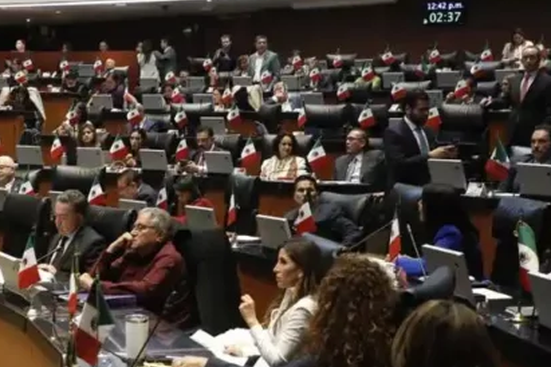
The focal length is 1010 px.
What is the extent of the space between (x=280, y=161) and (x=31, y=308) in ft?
13.3

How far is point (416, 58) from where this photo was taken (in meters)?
16.9

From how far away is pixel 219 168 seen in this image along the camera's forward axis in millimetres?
8713

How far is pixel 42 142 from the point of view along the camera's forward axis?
10.7 metres

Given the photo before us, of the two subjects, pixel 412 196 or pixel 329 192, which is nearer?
pixel 412 196

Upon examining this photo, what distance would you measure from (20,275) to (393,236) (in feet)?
5.59

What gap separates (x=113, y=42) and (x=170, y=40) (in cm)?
147

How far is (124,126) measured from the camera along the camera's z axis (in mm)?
11993

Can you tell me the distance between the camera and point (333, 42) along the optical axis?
17.9 metres

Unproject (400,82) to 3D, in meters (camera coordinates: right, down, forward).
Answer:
(1.51, -1.24, 12.53)

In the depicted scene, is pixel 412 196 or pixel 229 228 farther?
pixel 229 228

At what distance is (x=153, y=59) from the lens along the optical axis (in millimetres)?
16591

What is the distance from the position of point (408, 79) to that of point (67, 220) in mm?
8230

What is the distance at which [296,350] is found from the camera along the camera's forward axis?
325 centimetres

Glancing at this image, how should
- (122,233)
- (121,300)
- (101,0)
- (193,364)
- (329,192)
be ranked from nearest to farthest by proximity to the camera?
(193,364), (121,300), (122,233), (329,192), (101,0)

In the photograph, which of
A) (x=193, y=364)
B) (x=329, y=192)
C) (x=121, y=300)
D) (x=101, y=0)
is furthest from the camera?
(x=101, y=0)

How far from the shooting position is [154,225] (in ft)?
15.5

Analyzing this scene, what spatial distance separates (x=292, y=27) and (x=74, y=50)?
5.09 m

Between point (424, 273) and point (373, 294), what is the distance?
5.10 ft

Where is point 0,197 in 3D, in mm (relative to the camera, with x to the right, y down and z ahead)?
(-1967, 101, 7063)

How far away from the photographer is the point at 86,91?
13.7 meters

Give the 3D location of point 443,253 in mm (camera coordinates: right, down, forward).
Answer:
(621, 263, 3851)

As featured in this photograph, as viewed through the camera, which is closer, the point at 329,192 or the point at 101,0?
the point at 329,192
